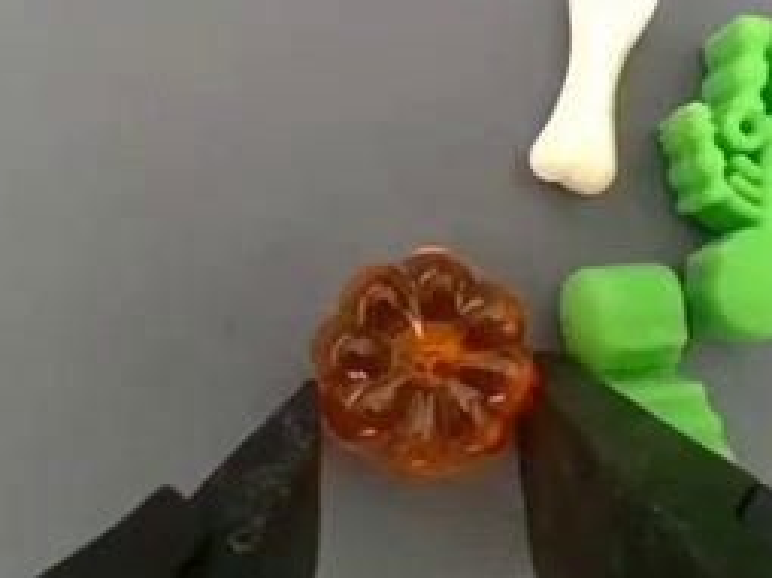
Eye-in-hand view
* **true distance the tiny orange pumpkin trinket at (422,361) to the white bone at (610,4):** 0.045 metres
